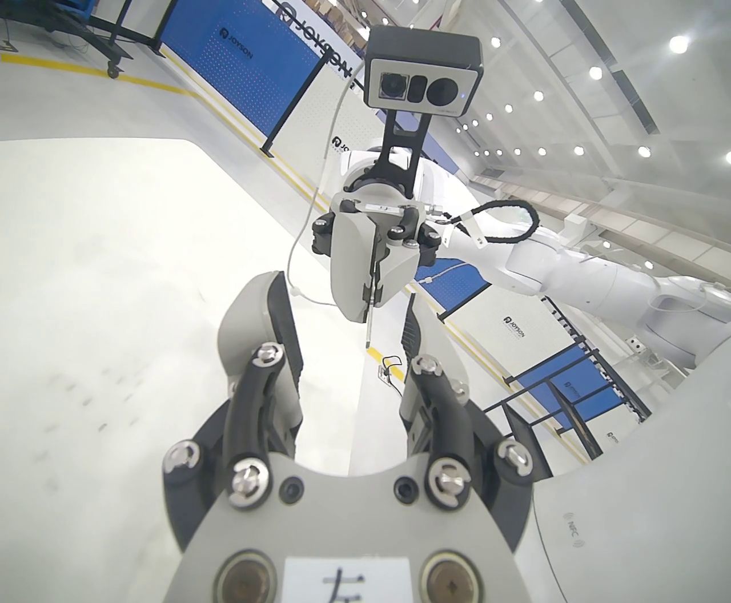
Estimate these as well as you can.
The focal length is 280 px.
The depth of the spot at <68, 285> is 9.8 in.
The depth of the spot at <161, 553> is 7.5 in.
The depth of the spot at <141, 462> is 8.5 in.
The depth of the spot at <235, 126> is 107.7 in.
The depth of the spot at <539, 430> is 145.4 in.
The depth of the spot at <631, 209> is 202.8 in.
